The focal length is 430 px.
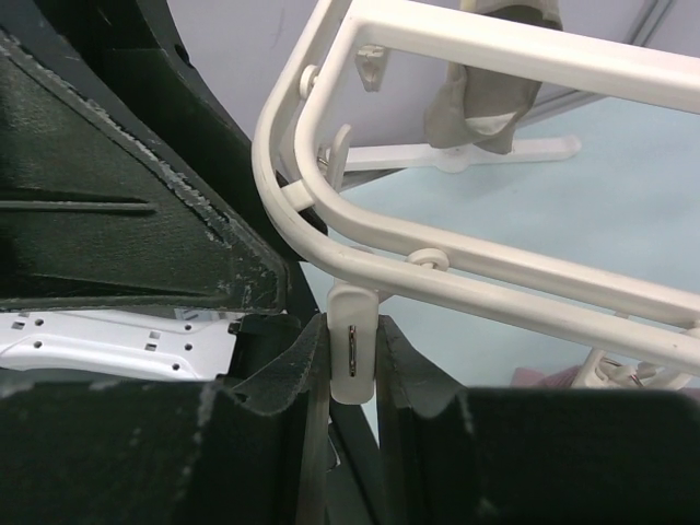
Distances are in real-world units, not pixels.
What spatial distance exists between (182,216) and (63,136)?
3.2cm

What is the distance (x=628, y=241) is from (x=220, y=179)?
1.911 feet

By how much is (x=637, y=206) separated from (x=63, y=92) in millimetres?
666

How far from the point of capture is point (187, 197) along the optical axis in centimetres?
10.9

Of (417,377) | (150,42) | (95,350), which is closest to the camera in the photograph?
(417,377)

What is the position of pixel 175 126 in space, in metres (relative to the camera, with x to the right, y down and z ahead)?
(-0.057, -0.033, 0.151)

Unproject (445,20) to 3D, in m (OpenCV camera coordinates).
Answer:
(0.040, -0.075, 0.165)

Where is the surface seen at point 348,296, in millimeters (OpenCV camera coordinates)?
(2, 22, 129)

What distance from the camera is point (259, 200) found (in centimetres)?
15.6

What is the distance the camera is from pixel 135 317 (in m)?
0.35

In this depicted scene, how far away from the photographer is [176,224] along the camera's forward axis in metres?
0.11

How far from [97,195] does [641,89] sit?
0.18 meters

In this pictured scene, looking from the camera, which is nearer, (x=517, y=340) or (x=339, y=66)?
(x=339, y=66)

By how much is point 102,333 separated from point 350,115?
0.44 m

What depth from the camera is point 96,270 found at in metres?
0.11

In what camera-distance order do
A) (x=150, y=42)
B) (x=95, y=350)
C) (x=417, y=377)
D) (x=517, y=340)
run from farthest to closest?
(x=517, y=340)
(x=95, y=350)
(x=150, y=42)
(x=417, y=377)

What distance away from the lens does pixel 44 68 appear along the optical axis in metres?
0.10

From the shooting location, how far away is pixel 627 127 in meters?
0.62

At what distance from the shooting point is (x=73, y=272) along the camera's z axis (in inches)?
4.42

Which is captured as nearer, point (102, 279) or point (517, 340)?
point (102, 279)

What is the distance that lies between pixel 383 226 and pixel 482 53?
8.7cm

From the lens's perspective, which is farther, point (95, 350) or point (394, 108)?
point (394, 108)

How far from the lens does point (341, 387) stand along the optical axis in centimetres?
13.9
